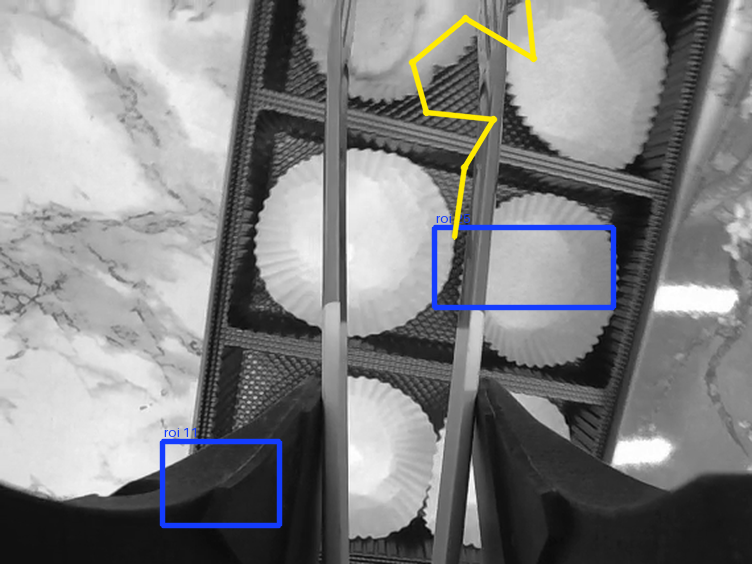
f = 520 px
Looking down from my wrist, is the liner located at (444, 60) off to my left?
no
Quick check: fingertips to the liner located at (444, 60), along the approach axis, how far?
around 16.5 cm
